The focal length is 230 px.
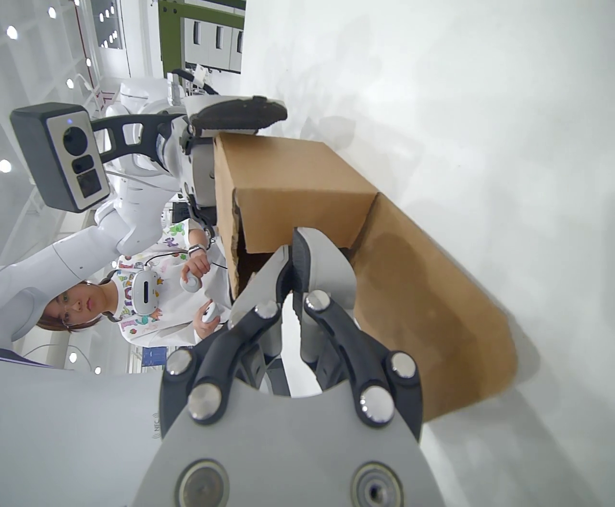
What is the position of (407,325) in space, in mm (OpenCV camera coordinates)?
(52, 46, 114)

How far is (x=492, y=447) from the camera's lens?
0.076 metres

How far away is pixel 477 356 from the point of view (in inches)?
3.23

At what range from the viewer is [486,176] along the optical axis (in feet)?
0.253

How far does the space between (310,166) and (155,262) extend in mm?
903

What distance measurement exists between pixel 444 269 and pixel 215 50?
5.213 feet

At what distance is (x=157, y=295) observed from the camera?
0.794 meters

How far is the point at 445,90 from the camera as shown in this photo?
0.288 ft

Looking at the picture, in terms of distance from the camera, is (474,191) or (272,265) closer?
(474,191)

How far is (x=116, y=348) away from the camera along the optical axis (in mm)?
3762

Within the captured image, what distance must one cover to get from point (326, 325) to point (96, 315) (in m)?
0.981

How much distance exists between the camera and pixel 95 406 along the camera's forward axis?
317mm

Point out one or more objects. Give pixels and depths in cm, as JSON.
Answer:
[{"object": "carton", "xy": [298, 191], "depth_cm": 11.4}, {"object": "person", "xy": [143, 297], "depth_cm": 75.4}]

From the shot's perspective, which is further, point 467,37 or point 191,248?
point 191,248

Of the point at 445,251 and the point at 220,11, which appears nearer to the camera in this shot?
the point at 445,251

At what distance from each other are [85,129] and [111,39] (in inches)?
256.82

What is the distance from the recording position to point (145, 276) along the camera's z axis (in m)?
0.774

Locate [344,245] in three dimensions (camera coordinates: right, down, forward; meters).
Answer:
(0.026, 0.005, 0.150)
